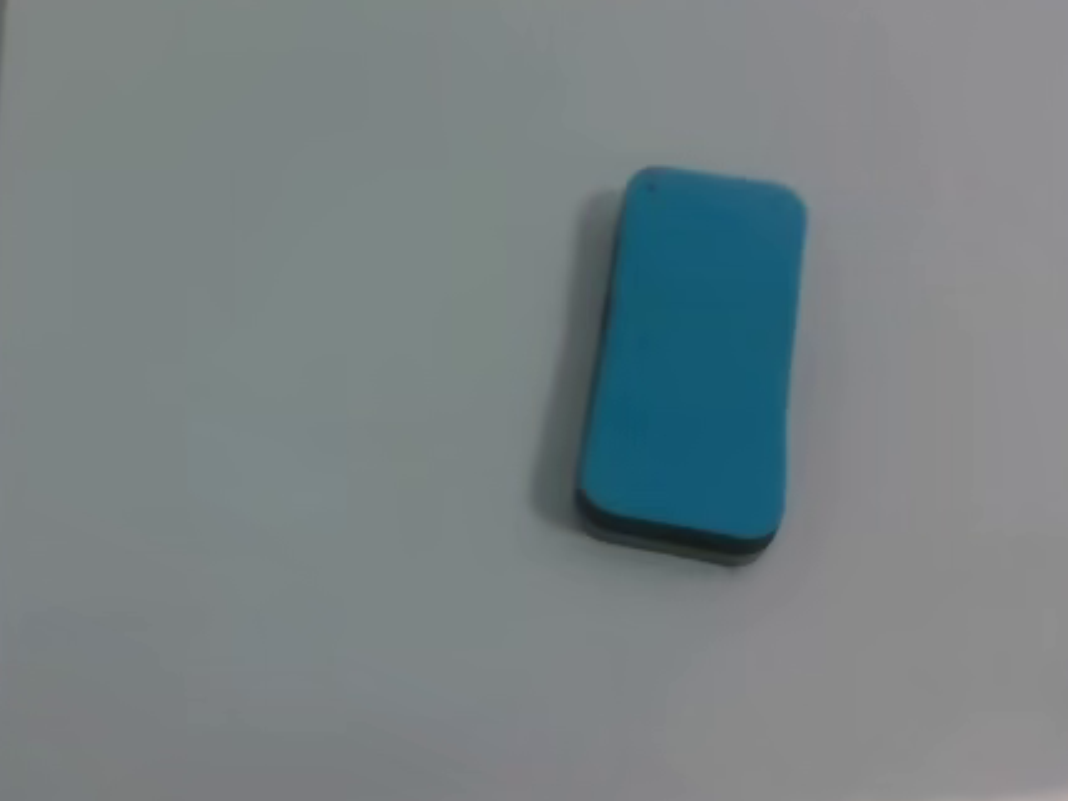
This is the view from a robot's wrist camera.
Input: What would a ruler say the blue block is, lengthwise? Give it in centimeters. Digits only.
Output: 10.2
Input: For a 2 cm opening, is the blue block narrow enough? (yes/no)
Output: no
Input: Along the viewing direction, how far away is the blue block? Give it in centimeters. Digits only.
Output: 37.7
